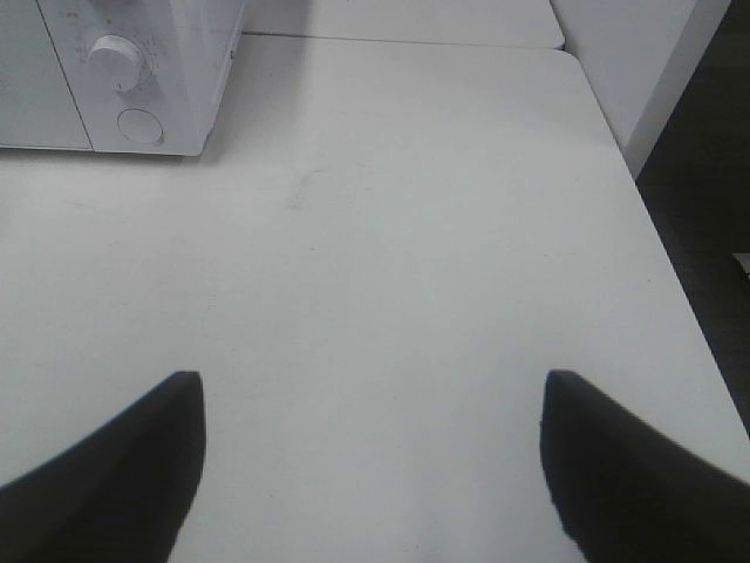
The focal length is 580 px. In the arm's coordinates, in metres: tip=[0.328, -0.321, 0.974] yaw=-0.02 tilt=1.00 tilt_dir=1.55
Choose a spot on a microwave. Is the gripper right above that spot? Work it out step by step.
Microwave: at (130, 70)
Going straight down, the gripper lands: below the picture
Gap right in the picture ≈ -0.175 m
Gap up in the picture ≈ 0.324 m
Picture right, in the arm's axes = (cos(yaw), sin(yaw)) = (cos(-0.02), sin(-0.02)) = (1.000, -0.020)
Picture up, in the arm's axes = (-sin(yaw), cos(yaw)) = (0.020, 1.000)
Move = gap right × picture right + gap up × picture up = -0.175 × (1.000, -0.020) + 0.324 × (0.020, 1.000) = (-0.169, 0.328) m
Target = tip + move = (0.328, -0.321) + (-0.169, 0.328) = (0.159, 0.007) m
Length of the move = √((-0.169)² + 0.328²) = 0.369 m
Lined up (within 0.02 m)? 0.369 ≥ 0.02, so no
